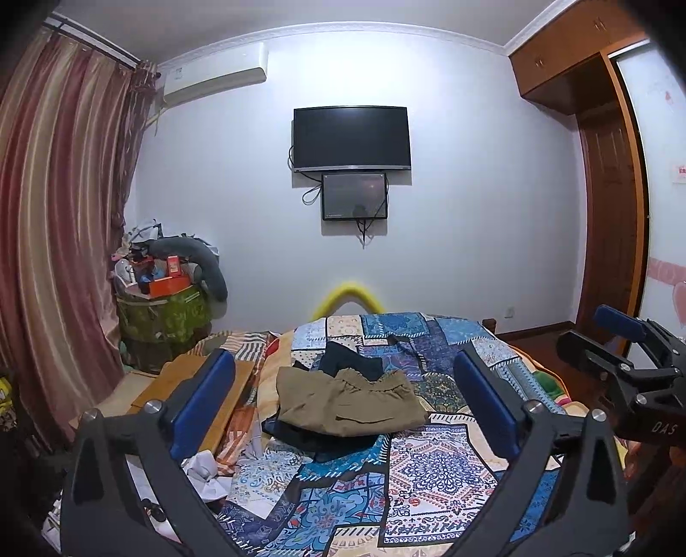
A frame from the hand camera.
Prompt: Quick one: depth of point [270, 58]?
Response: 135.7 centimetres

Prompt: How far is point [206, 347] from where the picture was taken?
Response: 101.5 centimetres

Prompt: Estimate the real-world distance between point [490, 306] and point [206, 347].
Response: 187.2 centimetres

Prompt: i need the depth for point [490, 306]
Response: 176.4 centimetres

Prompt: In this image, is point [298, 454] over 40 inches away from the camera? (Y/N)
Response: N

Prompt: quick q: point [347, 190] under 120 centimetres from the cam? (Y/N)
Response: N

